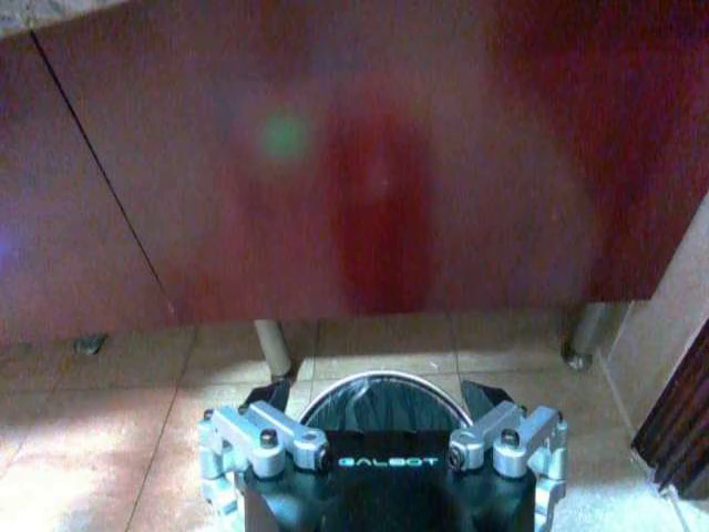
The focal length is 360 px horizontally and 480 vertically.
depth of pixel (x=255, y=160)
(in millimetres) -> Close to 455 mm.
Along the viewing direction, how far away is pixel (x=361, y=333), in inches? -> Roughly 33.0 in.
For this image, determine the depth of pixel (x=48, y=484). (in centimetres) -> About 69.3 cm from the camera.
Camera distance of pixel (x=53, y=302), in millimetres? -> The depth is 596 mm.
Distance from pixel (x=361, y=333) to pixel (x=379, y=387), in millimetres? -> My estimate is 372 mm.
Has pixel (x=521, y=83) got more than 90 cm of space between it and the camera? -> no
